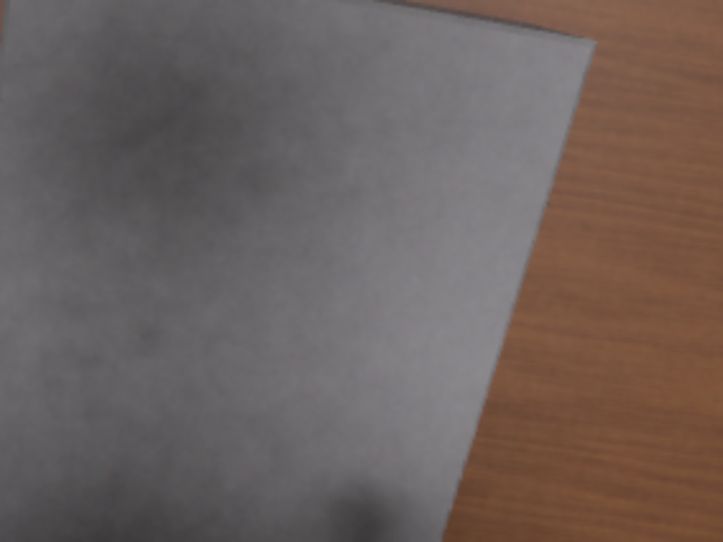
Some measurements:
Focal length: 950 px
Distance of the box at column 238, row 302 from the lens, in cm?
roughly 13 cm

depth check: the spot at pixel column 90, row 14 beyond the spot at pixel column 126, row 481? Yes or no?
no

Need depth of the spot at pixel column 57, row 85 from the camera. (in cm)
roughly 11 cm

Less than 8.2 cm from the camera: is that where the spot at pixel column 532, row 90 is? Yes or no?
no

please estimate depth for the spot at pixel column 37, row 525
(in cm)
roughly 13 cm

